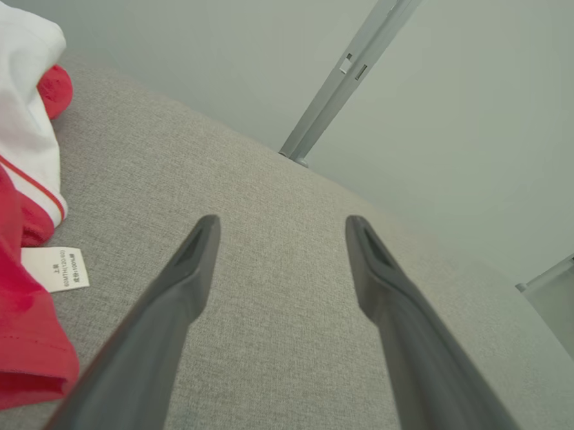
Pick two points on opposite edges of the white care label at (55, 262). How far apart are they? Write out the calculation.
Actual size: about 2.5 cm
Endpoints: (55, 246), (56, 292)
Size in the image = sqrt((56 - 55)^2 + (292 - 246)^2) = 46 px
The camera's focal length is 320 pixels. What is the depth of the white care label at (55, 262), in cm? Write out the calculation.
Distance from the camera = focal length * actual size / size in the image = 320 * 2.5 / 46 = 17.4 cm
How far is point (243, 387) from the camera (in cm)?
18.0
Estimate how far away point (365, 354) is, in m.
0.243
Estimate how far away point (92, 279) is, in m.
0.174
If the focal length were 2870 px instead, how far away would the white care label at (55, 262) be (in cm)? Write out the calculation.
Distance from the camera = focal length * actual size / size in the image = 2870 * 2.5 / 46 = 156.0 cm
